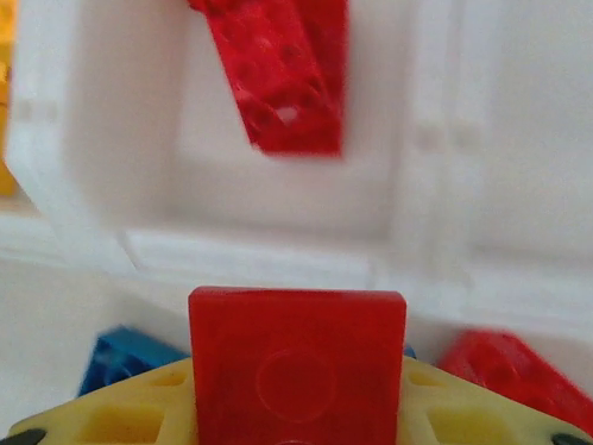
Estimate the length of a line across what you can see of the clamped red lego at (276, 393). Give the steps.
Physical span ≈ 3.0 cm
Edge pixels: (195, 393), (399, 393)
Span in the image = 399 - 195 = 204 px
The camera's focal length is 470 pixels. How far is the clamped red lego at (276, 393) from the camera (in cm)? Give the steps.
Distance from the camera = focal length × physical span / span in the image = 470 × 3.0 / 204 = 6.9 cm
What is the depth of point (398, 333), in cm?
6.6
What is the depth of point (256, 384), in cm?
6.7
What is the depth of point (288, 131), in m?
0.160
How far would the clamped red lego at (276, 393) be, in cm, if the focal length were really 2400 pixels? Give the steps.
Distance from the camera = focal length × physical span / span in the image = 2400 × 3.0 / 204 = 35.3 cm
